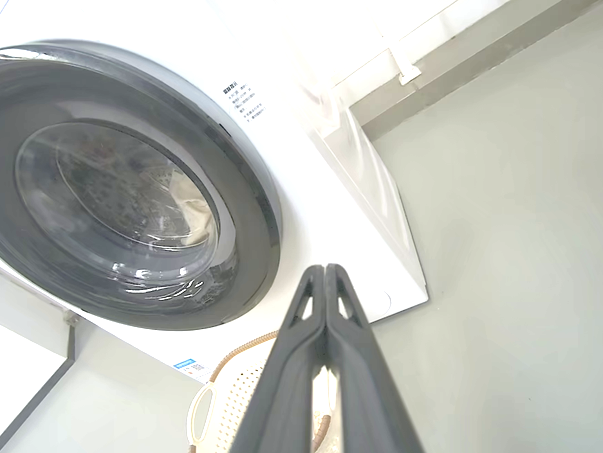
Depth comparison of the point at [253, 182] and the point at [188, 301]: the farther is the point at [188, 301].
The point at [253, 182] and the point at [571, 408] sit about 448 mm from each other.
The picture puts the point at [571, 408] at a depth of 373 mm.
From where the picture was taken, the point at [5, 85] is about 332 mm away.
